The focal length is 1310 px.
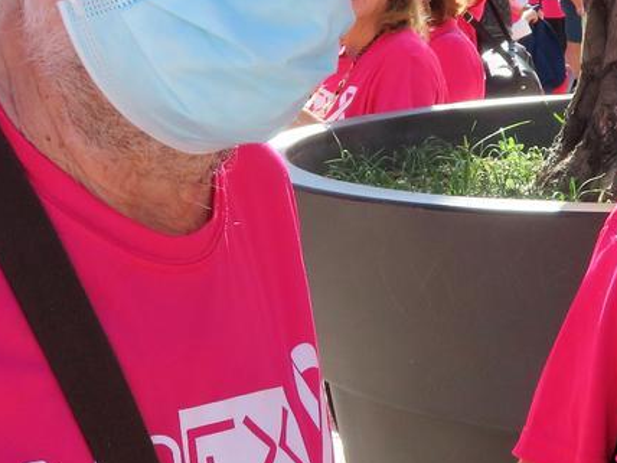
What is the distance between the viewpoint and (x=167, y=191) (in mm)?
1413

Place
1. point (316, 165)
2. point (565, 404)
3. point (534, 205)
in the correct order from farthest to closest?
1. point (316, 165)
2. point (534, 205)
3. point (565, 404)

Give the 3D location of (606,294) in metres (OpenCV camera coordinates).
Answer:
(0.40, 0.09, 1.74)

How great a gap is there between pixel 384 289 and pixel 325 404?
1198 mm

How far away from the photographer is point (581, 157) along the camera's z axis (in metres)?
3.57

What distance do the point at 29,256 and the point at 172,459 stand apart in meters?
0.25

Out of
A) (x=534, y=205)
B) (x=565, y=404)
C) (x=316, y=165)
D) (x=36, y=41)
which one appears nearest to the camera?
(x=36, y=41)

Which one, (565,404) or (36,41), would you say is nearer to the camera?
(36,41)

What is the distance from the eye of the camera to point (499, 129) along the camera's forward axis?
14.4ft

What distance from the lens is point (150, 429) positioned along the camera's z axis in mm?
1299

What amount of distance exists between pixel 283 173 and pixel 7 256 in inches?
21.7

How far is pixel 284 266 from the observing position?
5.28 feet

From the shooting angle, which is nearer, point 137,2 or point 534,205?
point 137,2

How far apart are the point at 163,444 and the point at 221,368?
0.11 metres

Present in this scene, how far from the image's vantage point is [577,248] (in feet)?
8.17

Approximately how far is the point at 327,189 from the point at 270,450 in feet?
4.82

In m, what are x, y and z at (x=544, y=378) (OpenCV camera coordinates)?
(0.33, 0.20, 1.82)

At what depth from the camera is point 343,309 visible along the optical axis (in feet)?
9.44

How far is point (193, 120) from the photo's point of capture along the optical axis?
1375 millimetres

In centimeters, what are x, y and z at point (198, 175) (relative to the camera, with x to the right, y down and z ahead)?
(-12, -6, 144)

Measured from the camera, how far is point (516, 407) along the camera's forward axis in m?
2.60

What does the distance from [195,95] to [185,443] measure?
354mm

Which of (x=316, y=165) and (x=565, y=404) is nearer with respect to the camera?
(x=565, y=404)
